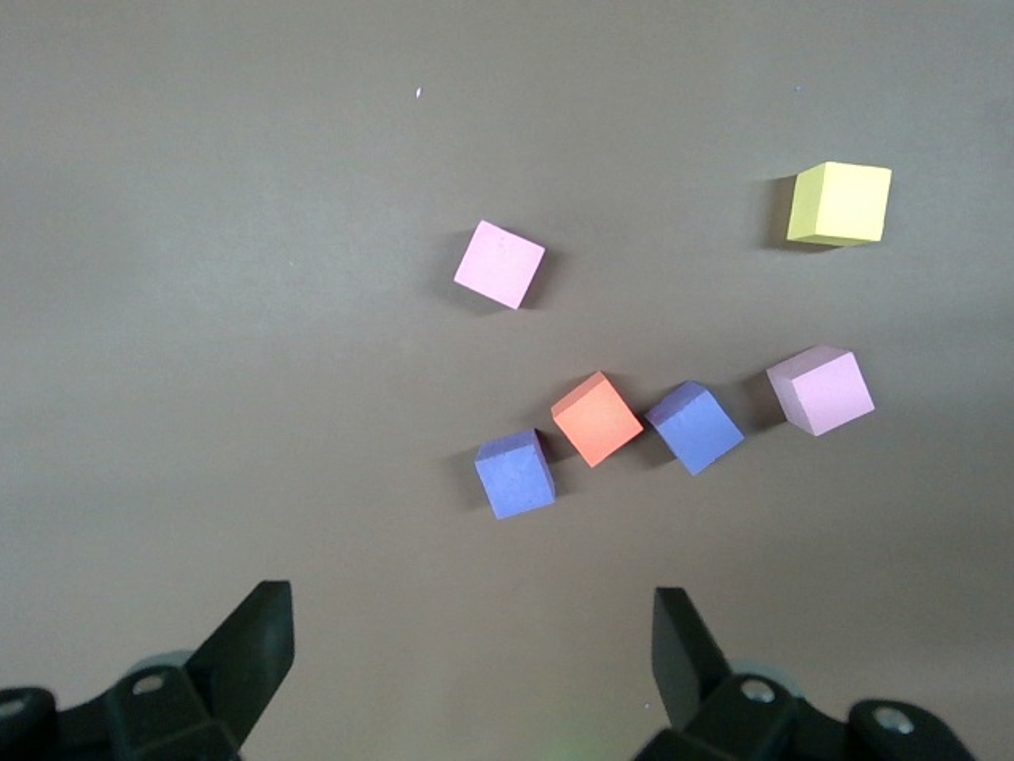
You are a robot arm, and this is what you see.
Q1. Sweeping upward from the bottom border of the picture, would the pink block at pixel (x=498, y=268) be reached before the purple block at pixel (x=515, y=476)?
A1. no

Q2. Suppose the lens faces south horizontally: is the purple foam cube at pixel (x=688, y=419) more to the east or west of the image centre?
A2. west

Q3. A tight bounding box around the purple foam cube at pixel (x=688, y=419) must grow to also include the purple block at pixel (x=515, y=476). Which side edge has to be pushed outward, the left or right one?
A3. left

